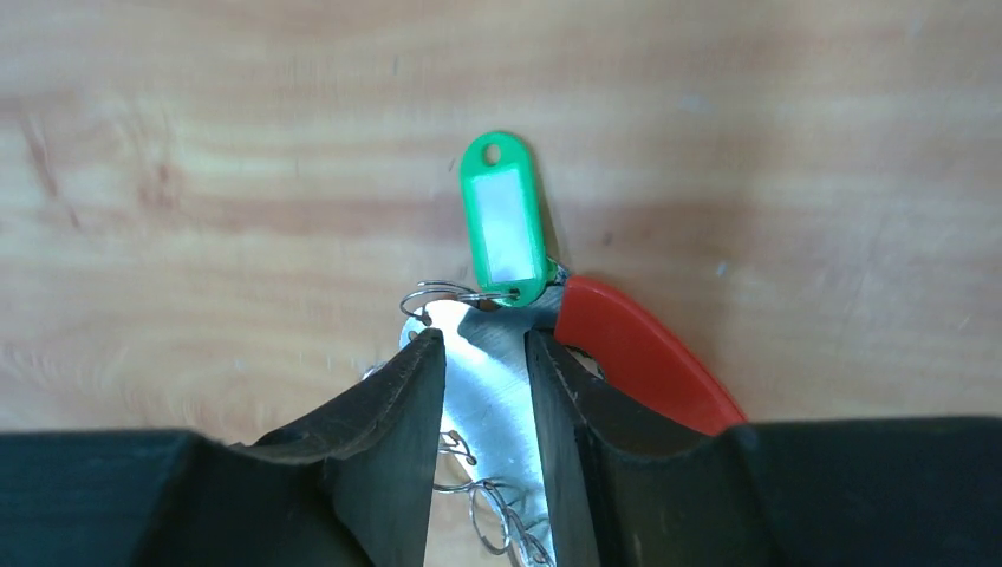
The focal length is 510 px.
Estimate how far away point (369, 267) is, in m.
0.17
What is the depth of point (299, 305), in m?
0.19
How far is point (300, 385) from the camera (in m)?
0.20
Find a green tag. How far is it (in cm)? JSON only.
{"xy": [495, 168], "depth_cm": 13.9}
